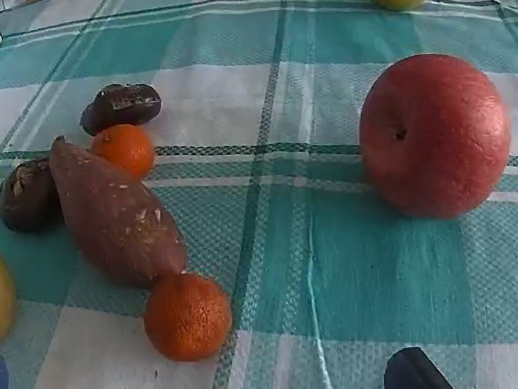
Query: If the gripper ignored the item closer to the image's top edge, which of the red apple seen at (435, 123) or the small sweet potato seen at (116, 222) would it pick?
Options: the red apple | the small sweet potato
Result: the small sweet potato
Query: If a crop box centered on the red apple seen at (435, 123) were slid until it was centered on the small sweet potato seen at (116, 222), would it slide right or left?
Options: left | right
Result: left
Query: Looking through the camera, which side of the small sweet potato seen at (116, 222) does the red apple seen at (435, 123) sit on, left or right?
Options: right | left
Result: right
